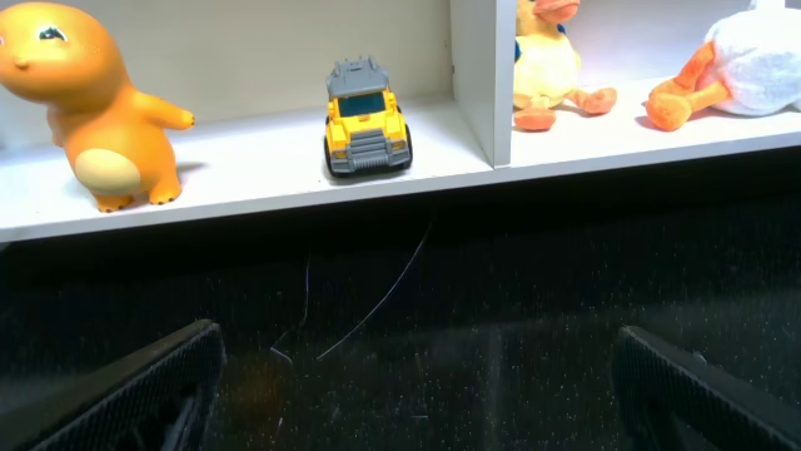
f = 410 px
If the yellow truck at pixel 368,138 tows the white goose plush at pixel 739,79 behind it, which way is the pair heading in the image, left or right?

Left

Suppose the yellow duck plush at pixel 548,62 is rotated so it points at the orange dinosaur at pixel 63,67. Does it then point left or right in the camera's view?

Left

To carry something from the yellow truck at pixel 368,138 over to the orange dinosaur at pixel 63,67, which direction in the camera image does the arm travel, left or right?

Left

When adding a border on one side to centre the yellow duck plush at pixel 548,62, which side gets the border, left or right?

Right

